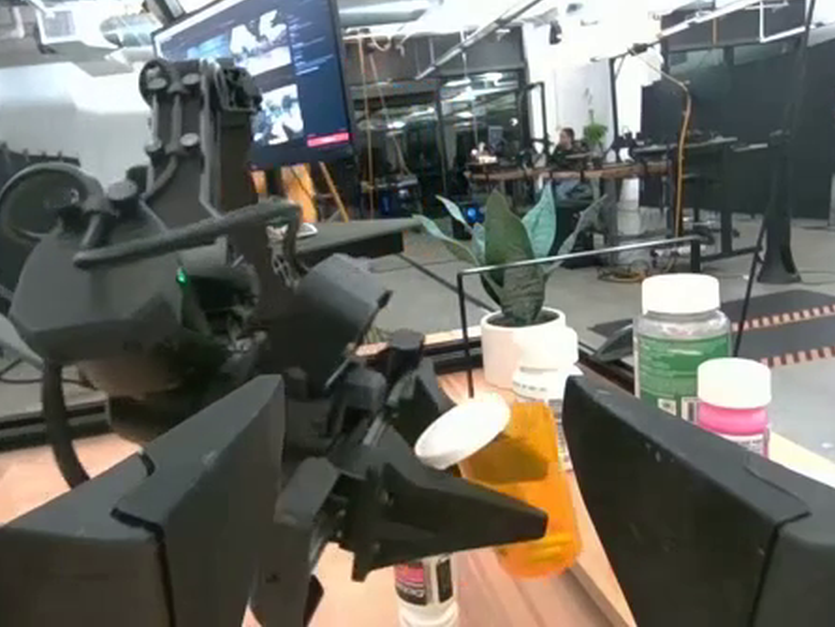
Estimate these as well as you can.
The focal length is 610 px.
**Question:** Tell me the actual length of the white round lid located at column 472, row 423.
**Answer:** 0.044 meters

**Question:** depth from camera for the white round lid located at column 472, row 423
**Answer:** 0.255 meters

